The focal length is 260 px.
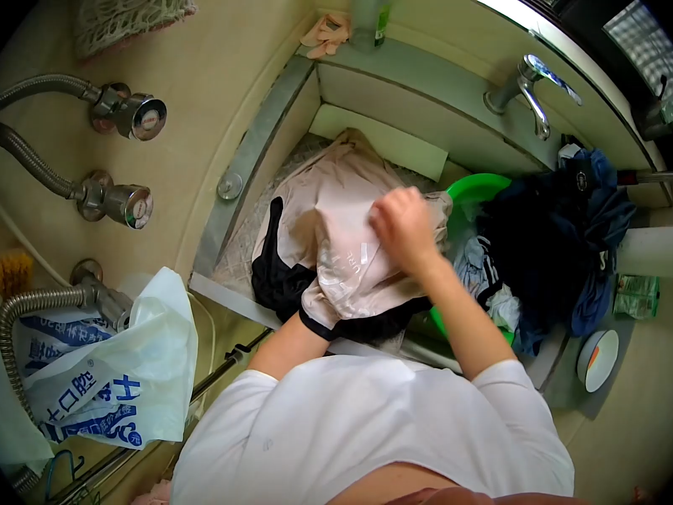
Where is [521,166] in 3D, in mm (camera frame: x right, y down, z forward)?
(454, -217, 490)

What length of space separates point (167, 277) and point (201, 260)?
224 mm

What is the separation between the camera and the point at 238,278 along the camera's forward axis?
0.41 m

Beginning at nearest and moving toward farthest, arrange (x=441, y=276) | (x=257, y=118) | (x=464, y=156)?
1. (x=441, y=276)
2. (x=257, y=118)
3. (x=464, y=156)

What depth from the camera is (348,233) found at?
35.5 cm

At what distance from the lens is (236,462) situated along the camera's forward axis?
0.477 ft

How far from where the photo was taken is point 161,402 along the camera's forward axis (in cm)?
17.2

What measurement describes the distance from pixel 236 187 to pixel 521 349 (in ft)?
2.23

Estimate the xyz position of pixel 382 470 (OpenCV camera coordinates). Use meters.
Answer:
(0.035, 0.167, 0.144)

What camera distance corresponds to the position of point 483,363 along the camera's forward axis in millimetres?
297

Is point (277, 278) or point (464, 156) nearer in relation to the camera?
point (277, 278)

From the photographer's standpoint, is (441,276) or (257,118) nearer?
(441,276)

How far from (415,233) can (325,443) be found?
10.57 inches

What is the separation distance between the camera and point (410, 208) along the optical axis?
34.4 cm

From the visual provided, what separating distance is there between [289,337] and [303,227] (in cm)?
17.4

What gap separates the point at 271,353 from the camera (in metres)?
0.33

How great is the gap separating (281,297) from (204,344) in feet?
1.01

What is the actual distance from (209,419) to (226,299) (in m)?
0.23

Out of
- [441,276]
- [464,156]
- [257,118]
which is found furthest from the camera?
[464,156]

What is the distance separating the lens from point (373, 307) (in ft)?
1.17

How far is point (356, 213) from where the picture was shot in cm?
37.1

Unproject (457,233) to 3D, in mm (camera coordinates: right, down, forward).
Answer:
(282, -46, 560)

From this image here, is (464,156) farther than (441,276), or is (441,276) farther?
(464,156)
